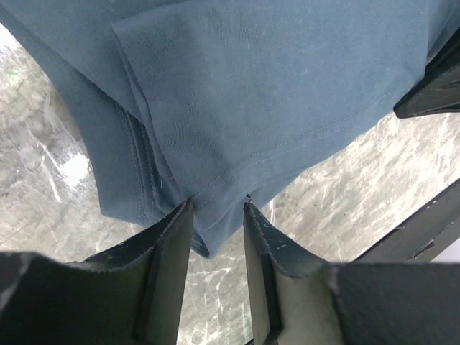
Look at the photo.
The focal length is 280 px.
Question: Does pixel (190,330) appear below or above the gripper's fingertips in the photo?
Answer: below

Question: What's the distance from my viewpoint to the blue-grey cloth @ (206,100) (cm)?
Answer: 14.3

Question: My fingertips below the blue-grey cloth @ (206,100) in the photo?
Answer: yes

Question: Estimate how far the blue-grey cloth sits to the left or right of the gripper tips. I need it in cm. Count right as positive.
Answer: -0.6

